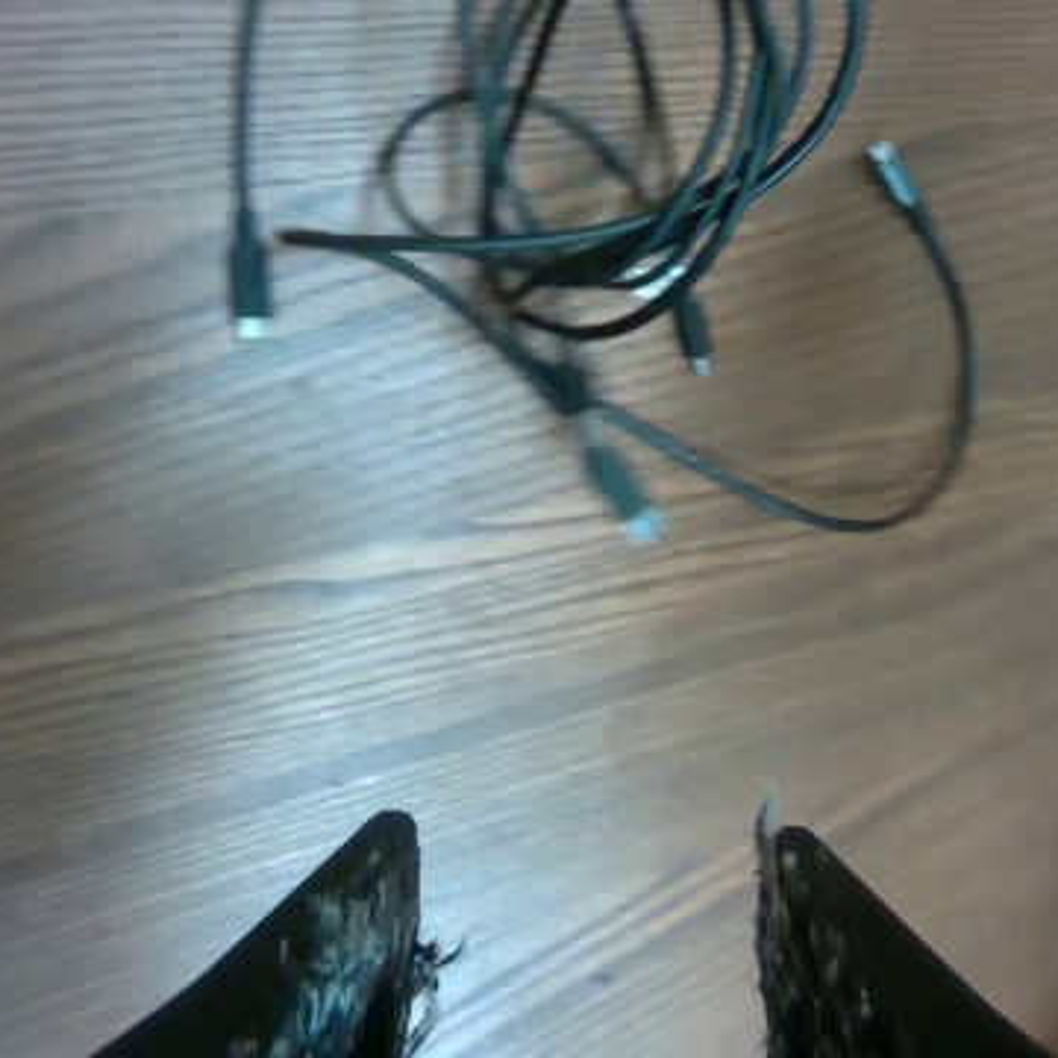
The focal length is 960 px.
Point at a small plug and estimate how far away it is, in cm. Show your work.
Position in the image: (245, 263)
Endpoints: (244, 207), (253, 339)
Apparent span = √((253 - 244)² + (339 - 207)²) = 132 px
Actual span ≈ 4.1 cm
Distance = focal length · actual span / apparent span = 960 · 4.1 / 132 = 29.8 cm
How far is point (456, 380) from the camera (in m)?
0.337
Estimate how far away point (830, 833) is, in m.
0.433
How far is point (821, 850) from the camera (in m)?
0.084
